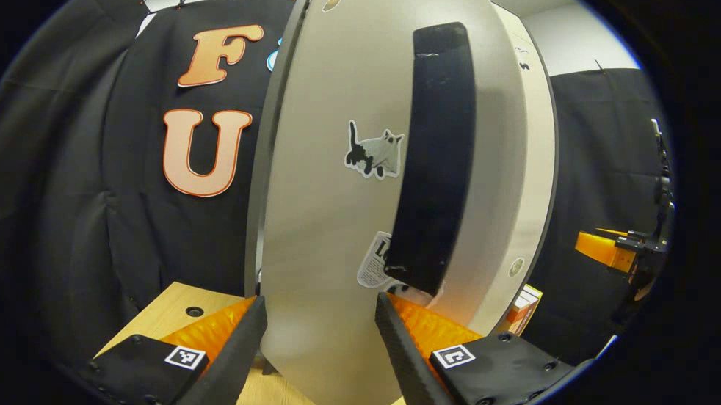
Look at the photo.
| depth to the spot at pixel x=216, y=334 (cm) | 7.9 |
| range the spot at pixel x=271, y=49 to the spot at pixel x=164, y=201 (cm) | 70.7 |
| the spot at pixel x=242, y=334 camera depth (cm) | 8.8 |
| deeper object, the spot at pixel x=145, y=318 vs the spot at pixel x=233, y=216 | spot at pixel x=233, y=216 |
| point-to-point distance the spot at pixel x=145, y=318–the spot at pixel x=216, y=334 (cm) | 62.4 |
